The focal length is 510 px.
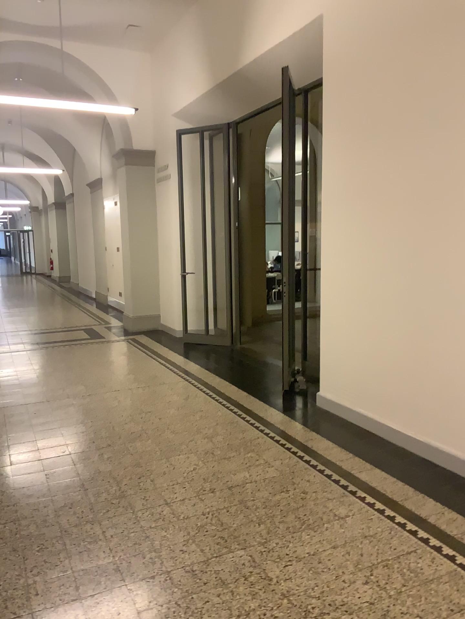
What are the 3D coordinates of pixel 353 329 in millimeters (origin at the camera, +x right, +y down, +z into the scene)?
(1006, 216, 4238)

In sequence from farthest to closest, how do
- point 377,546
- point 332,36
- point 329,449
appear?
point 332,36 > point 329,449 > point 377,546

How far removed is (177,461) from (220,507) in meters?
0.69

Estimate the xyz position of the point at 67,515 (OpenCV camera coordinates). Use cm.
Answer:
(-91, 119, 287)

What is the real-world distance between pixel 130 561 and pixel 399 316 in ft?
7.96

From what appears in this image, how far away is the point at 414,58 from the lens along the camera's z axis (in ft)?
11.3

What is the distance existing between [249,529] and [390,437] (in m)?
1.60

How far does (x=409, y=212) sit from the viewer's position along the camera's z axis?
3.59 metres

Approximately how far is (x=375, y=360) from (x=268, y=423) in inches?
40.4

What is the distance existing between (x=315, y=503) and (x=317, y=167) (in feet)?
9.42

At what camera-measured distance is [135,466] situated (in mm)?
3469

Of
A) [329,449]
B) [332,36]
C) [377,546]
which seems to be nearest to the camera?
[377,546]

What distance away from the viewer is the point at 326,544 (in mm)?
2572

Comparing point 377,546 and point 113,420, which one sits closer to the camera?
point 377,546

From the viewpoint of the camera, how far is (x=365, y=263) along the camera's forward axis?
405cm

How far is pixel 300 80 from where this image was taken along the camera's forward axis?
462 centimetres

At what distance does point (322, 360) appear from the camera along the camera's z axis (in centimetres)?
464

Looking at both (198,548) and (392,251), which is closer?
(198,548)

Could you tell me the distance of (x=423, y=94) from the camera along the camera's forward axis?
3.38m

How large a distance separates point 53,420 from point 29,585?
2132mm

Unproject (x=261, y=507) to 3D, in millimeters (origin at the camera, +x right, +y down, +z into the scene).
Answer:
(171, 1171, 2932)

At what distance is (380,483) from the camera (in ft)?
10.5
